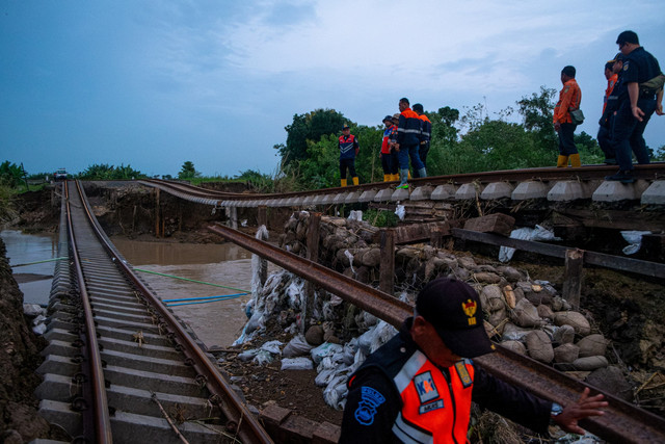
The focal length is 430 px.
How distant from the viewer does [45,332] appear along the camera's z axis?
475 cm

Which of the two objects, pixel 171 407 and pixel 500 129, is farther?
pixel 500 129

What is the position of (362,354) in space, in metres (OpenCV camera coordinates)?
(0.34, 1.49, 4.89)

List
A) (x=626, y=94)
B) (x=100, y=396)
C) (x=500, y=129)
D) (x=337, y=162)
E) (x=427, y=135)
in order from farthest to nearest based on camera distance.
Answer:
(x=337, y=162) > (x=500, y=129) > (x=427, y=135) > (x=626, y=94) > (x=100, y=396)

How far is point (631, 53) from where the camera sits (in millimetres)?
5234

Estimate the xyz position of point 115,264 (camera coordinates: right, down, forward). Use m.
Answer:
(-5.05, 0.99, 10.08)

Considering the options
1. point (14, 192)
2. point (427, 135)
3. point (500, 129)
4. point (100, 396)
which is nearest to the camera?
point (100, 396)

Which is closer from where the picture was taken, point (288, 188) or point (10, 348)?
point (10, 348)

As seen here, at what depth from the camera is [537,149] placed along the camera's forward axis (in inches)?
632

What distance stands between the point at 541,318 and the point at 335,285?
2221 mm

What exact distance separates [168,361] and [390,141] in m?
7.08

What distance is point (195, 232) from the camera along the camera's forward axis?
23.1m

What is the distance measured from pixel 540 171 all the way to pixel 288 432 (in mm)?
5490

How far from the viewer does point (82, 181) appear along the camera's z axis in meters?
30.5

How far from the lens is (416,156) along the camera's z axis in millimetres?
9781

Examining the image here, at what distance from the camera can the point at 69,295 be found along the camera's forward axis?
20.8 ft

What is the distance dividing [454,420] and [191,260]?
1744cm

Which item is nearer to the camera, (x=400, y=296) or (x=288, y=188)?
(x=400, y=296)

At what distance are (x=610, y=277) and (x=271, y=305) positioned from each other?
534 centimetres

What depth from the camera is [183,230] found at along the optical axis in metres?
23.3

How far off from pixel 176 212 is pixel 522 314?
21.7 m

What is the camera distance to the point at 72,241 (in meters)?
12.2

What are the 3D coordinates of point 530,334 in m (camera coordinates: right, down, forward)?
(1.89, 1.07, 4.12)
